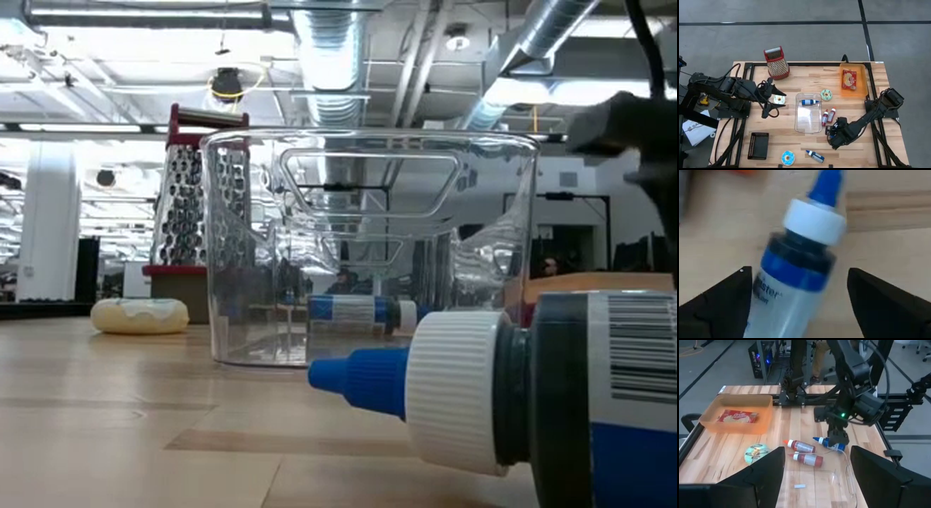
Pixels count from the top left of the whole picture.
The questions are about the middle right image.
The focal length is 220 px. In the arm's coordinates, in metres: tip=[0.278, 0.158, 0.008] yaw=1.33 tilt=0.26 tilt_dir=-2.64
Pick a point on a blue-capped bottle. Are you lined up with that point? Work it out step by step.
Blue-capped bottle: pixel (801, 251)
Spot straight below the gripper: (802, 275)
Offset right in the image: about 0.001 m
Offset up in the image: about 0.015 m
Image right, in the arm's axes = (cos(yaw), sin(yaw)) = (cos(1.33), sin(1.33)) = (0.238, 0.971)
Image up, in the arm's axes = (-sin(yaw), cos(yaw)) = (-0.971, 0.238)
Move = offset right * image right + offset up * image up = 0.001 * (0.238, 0.971) + 0.015 * (-0.971, 0.238) = (-0.014, 0.005) m
Goal = tip + move = (0.278, 0.158) + (-0.014, 0.005) = (0.264, 0.163) m
Distance to move = sqrt((-0.014)^2 + 0.005^2) = 0.015 m
Lined up (within 0.02 m)? 0.015 < 0.02, so yes
